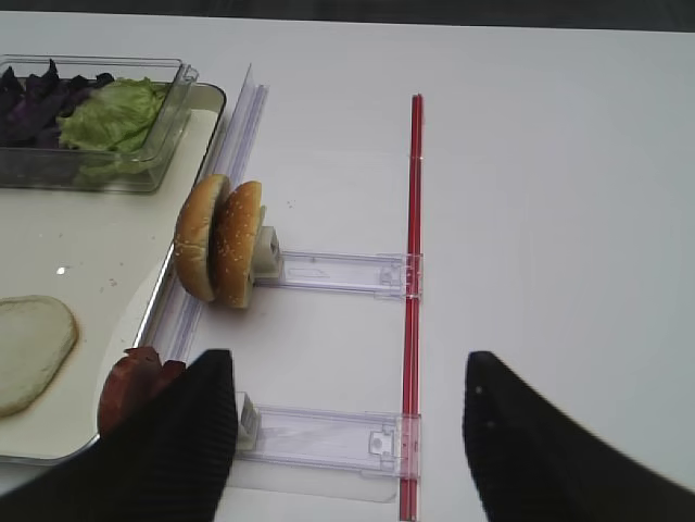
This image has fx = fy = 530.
How far the fingers are from the tray at pixel (88, 249)? Roughly is fine.
=> 0.37 m.
If we only count the gripper's forward direction, how far is the red strip from the fingertips? Roughly is fine.
=> 0.18 m.
pointing at the red strip: required horizontal and vertical move
Roughly is fine.
=> 0.04 m right, then 0.15 m down.
